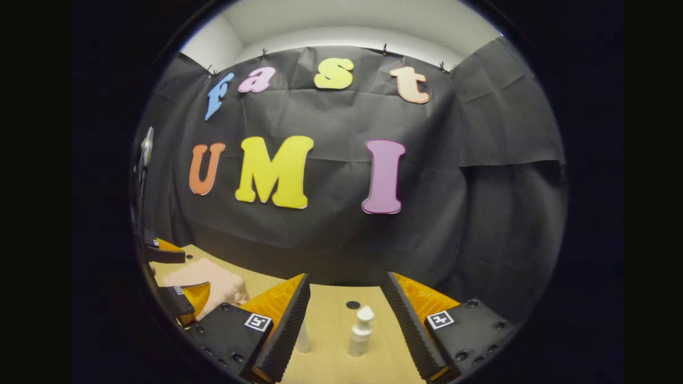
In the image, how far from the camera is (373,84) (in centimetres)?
75.6

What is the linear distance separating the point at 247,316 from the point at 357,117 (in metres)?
0.817

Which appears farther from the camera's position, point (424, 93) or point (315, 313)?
point (424, 93)

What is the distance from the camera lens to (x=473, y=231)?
0.703 m

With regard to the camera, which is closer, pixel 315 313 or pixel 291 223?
pixel 315 313

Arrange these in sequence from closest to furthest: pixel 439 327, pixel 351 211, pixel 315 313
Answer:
pixel 439 327 → pixel 315 313 → pixel 351 211

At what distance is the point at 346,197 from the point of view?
72.8cm

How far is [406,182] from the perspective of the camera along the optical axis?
74.1 centimetres

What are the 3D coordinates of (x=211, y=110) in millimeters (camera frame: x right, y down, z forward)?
(-732, -546, 782)

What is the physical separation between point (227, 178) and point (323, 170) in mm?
461

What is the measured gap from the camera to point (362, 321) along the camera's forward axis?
29.3 centimetres

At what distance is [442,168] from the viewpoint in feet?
2.508

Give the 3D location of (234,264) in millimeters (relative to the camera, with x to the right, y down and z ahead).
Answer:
(-539, 391, 759)

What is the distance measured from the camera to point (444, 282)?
75.8 cm

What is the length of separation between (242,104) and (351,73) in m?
0.565

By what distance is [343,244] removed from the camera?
29.21 inches

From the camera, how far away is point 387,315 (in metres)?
0.527

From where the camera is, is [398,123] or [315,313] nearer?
[315,313]

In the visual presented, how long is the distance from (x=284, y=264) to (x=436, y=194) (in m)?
0.759

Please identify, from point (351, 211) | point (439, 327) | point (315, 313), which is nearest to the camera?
point (439, 327)

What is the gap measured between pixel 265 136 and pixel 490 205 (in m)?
1.044

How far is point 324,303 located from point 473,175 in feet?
3.024

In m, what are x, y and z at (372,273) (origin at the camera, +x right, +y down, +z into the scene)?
(0.136, 0.400, 0.744)
